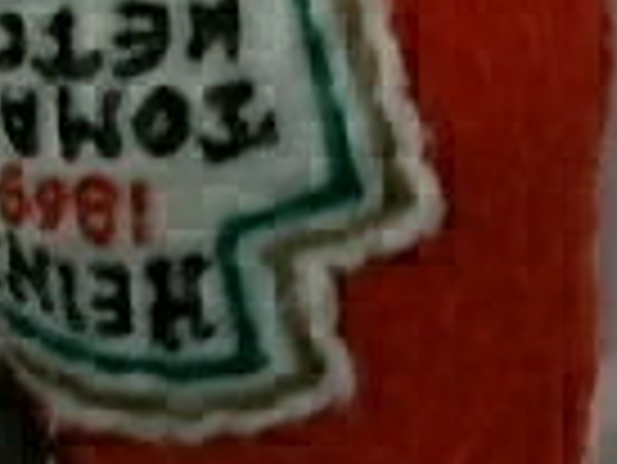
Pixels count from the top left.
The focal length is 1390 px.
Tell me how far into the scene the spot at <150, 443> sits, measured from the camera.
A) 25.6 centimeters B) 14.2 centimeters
B

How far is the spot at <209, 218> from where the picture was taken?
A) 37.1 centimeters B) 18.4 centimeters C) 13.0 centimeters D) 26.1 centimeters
C

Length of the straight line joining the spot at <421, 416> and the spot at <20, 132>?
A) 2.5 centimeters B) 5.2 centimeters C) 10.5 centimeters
B

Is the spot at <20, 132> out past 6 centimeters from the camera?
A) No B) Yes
B

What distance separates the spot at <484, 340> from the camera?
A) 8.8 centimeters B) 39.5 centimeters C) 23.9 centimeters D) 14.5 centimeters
D

